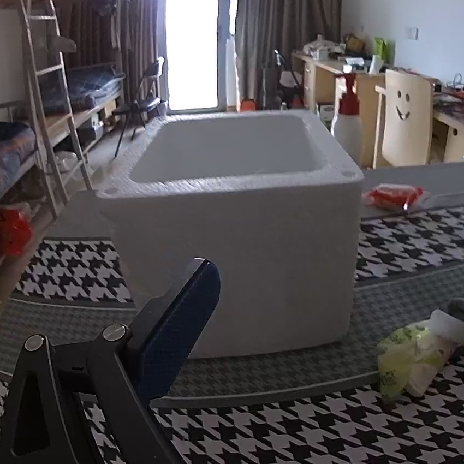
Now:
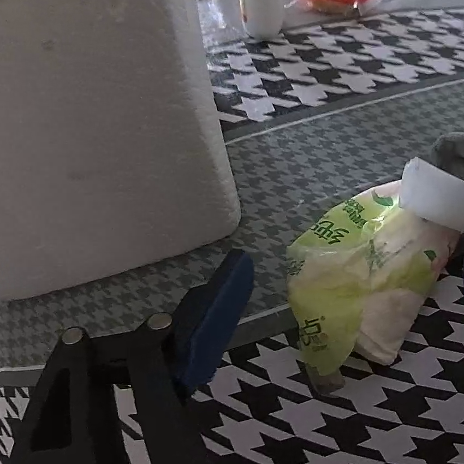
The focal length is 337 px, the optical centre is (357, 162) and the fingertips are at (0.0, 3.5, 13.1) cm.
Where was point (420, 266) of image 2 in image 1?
[436, 356]
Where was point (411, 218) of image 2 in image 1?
[433, 335]
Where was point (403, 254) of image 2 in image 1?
[429, 350]
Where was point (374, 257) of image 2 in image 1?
[416, 349]
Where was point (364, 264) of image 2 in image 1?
[413, 351]
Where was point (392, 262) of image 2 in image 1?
[423, 352]
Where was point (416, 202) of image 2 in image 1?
[436, 329]
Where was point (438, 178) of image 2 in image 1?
[447, 319]
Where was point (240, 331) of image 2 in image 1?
[347, 382]
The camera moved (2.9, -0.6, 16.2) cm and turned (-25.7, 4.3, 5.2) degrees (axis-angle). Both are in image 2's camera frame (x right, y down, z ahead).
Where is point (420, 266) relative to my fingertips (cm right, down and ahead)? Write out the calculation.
In image 1: (436, 356)
Lens distortion: too large to triangulate
Estimated depth ~ 11.9 cm
Right of the camera ~ 2.3 cm
Down from the camera ~ 3.9 cm
Offset = (right, down, depth) - fingertips = (2.3, 3.9, 11.9) - (0.0, 3.5, 13.1) = (2.3, 0.4, -1.2) cm
Would the fingertips close on that exact spot? maybe
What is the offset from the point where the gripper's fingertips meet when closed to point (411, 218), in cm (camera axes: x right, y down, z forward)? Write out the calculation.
In image 1: (433, 335)
Lens distortion: too large to triangulate
Estimated depth ~ 12.6 cm
Right of the camera = (x - centre x) * depth / focal length = (411 - 357) * 12.6 / 337 = 2.0 cm
Down from the camera = (y - centre y) * depth / focal length = (218 - 162) * 12.6 / 337 = 2.1 cm
Offset = (right, down, depth) - fingertips = (2.0, 2.1, 12.6) - (0.0, 3.5, 13.1) = (2.0, -1.4, -0.5) cm
Would the fingertips close on that exact spot? maybe
